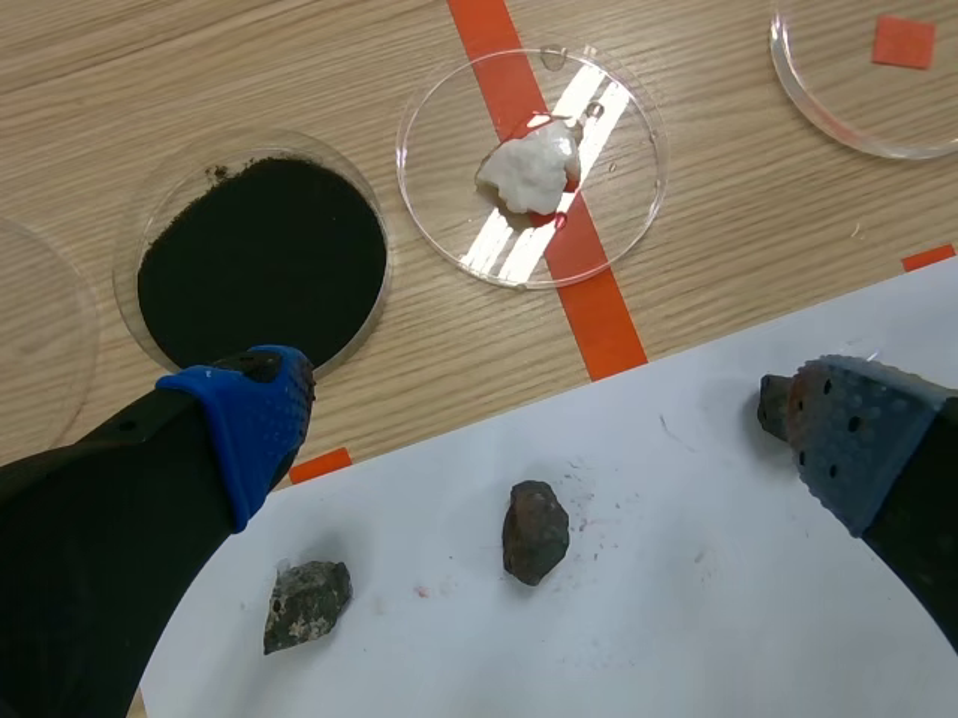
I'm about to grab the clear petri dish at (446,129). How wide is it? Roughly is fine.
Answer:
94 mm
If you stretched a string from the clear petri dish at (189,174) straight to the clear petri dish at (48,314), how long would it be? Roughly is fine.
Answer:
66 mm
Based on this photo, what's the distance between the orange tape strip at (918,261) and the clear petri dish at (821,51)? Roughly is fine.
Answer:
84 mm
